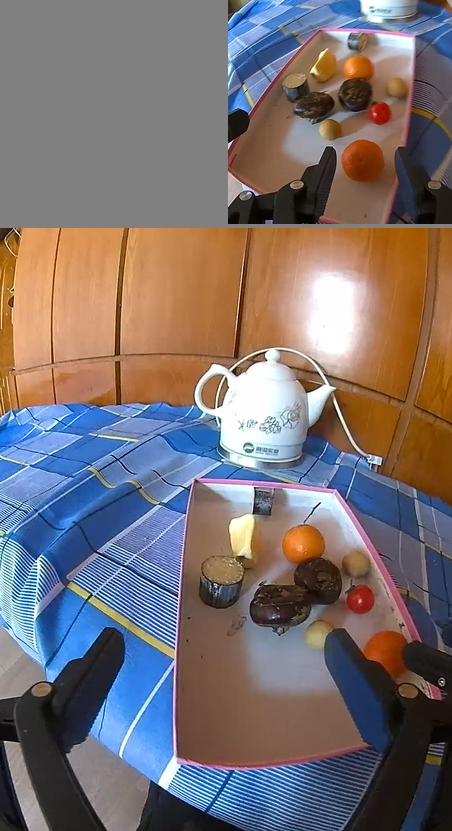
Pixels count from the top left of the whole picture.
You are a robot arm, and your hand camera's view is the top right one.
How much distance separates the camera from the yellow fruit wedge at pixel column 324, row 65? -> about 24.6 cm
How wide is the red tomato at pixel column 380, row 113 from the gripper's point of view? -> about 2.6 cm
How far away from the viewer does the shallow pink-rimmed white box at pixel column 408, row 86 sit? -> about 21.8 cm
